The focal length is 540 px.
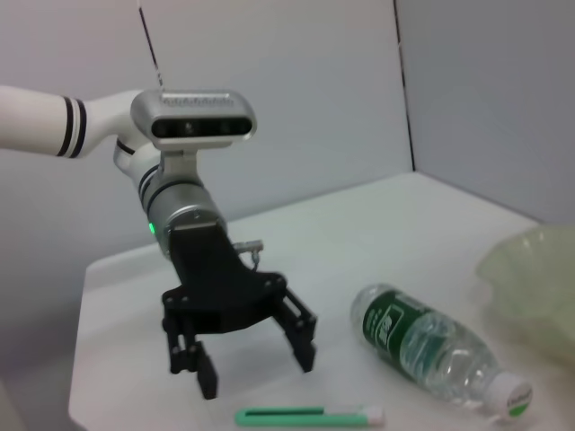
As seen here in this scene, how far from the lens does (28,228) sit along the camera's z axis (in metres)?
0.855

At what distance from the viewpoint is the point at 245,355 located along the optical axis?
55.9cm

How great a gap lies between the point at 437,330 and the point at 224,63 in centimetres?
57.5

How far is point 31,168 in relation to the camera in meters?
0.827

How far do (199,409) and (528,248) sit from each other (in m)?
0.363

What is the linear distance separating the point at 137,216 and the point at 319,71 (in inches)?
15.16

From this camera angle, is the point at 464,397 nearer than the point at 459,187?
Yes

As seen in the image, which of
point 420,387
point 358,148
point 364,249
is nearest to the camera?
point 420,387

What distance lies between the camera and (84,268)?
2.968ft

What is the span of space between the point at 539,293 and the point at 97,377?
46.0 centimetres

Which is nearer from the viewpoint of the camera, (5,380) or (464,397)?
(464,397)

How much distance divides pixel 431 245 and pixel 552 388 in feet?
0.968

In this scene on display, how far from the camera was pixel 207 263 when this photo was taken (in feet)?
1.403

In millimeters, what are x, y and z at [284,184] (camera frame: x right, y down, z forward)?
(-16, -57, 958)

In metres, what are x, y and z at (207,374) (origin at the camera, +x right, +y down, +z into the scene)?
(-0.061, 0.111, 0.384)

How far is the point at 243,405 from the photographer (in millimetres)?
488

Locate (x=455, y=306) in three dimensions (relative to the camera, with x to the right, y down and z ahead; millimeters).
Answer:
(170, 94, 571)

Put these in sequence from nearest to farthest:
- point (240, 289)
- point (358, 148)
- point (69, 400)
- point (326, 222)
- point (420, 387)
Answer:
1. point (240, 289)
2. point (420, 387)
3. point (69, 400)
4. point (326, 222)
5. point (358, 148)

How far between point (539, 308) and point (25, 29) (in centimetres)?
74.1

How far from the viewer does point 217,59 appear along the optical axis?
851 millimetres

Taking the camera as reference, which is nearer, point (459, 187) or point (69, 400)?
point (69, 400)

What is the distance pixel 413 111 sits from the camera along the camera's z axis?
0.951m

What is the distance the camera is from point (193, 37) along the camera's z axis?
0.830 meters
